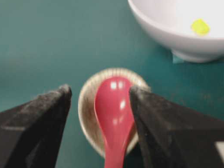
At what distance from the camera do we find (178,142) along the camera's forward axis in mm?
90

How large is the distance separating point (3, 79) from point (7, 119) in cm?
22.1

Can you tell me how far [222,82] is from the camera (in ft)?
0.89

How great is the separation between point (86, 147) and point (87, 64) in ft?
0.33

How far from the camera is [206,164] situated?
7.8 cm

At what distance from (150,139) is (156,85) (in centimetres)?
15.4

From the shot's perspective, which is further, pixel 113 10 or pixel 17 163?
pixel 113 10

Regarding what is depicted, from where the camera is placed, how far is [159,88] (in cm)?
27.5

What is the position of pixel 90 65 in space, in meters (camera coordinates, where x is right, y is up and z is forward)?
(-0.023, 0.020, 0.306)

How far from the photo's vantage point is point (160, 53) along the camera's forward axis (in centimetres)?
30.8

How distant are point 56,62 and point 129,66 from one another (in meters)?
0.08

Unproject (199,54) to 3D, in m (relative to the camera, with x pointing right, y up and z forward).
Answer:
(0.079, 0.026, 0.257)

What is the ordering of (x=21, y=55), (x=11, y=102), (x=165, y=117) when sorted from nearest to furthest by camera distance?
(x=165, y=117)
(x=11, y=102)
(x=21, y=55)

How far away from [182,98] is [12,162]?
0.20 meters

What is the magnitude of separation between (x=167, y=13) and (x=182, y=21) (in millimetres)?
19

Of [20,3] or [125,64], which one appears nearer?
[125,64]

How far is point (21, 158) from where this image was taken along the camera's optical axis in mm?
90

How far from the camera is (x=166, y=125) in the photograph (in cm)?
10.0

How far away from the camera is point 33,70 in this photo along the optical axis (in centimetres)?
30.9

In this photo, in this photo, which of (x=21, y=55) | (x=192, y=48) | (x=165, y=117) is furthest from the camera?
(x=21, y=55)

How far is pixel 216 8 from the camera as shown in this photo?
322 mm

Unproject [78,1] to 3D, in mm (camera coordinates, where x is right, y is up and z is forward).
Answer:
(-48, 118, 401)

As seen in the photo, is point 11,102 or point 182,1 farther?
point 182,1
